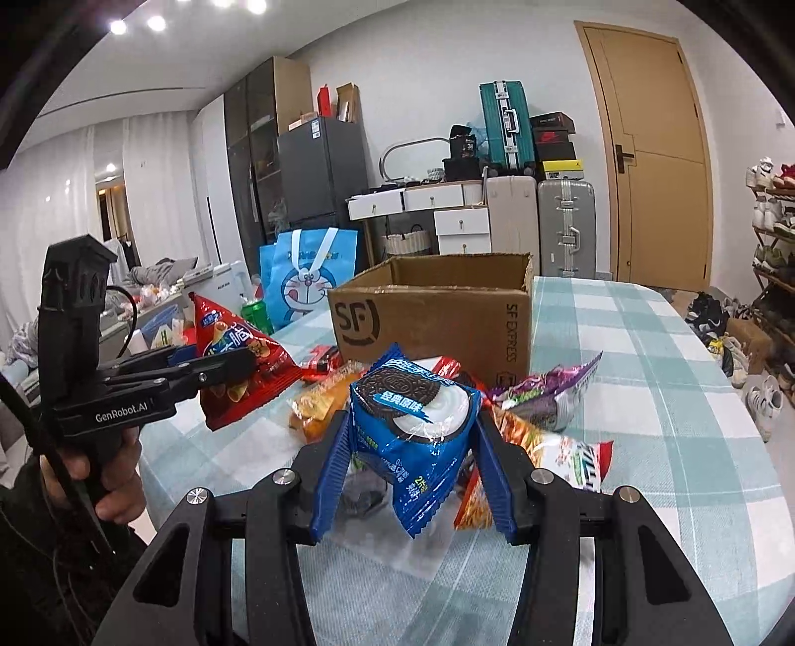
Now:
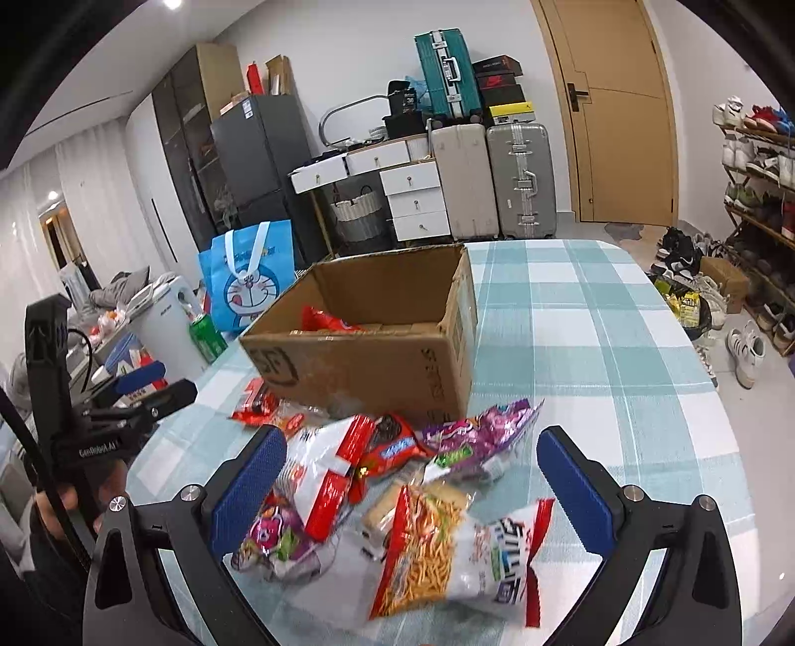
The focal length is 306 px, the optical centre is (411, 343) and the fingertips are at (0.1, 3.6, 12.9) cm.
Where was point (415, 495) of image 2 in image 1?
[499, 413]
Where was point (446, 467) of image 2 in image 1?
[522, 401]
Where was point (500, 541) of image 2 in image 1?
[579, 450]
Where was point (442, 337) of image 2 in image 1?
[526, 294]
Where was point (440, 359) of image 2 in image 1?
[521, 315]
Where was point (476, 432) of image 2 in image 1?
[544, 382]
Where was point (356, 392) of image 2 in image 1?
[435, 348]
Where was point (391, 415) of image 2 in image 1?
[466, 372]
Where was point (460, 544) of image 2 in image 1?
[547, 448]
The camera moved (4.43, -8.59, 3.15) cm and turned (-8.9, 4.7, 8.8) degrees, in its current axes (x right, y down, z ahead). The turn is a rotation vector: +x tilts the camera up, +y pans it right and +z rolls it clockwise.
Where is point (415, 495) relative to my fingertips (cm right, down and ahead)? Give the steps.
Same point in image 1: (499, 413)
Lens distortion: too large to triangulate
Estimated depth ≈ 17.1 cm
Right of the camera ≈ 0.2 cm
Down from the camera ≈ 9.2 cm
Offset = (right, down, depth) - fingertips = (0.2, 9.2, 17.1) - (0.1, 3.6, 12.9) = (0.1, 5.6, 4.2) cm
Would closing now pinch that exact spot? no
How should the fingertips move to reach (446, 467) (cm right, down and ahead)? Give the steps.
Same point in image 1: (522, 401)
Lens distortion: small
Corrected for the turn = (522, 401) rotated by (8.9, -4.7, -8.8) degrees = (497, 337)
Disparity in y = 337 - 467 = -130 px
Pixels from centre = 337 - 343 = -6 px
Depth = (focal length * move down - pixels from centre * move ahead) / disparity = (306 * (-8.59) - (-6) * 3.15) / (-130) = (-2628.54 - (-18.9)) / (-130) = -2609.64 / (-130) = 20.1 cm
Right of the camera ≈ 2.5 cm
Down from the camera ≈ 8.6 cm
Offset = (right, down, depth) - fingertips = (2.5, 8.6, 20.1) - (0.1, 3.6, 12.9) = (2.4, 5.0, 7.2) cm
Would closing now pinch that exact spot? no
